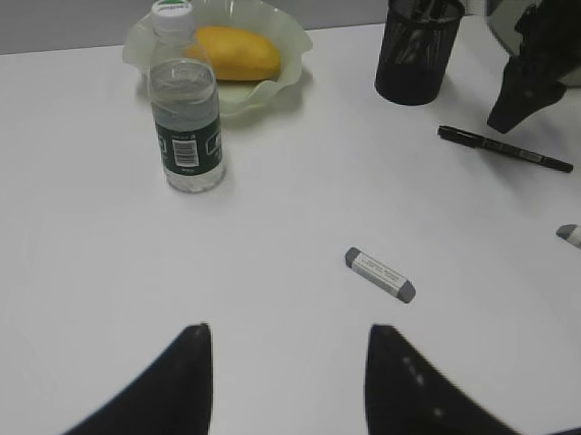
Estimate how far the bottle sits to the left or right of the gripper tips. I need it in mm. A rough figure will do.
left by 83

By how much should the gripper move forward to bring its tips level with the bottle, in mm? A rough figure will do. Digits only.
325

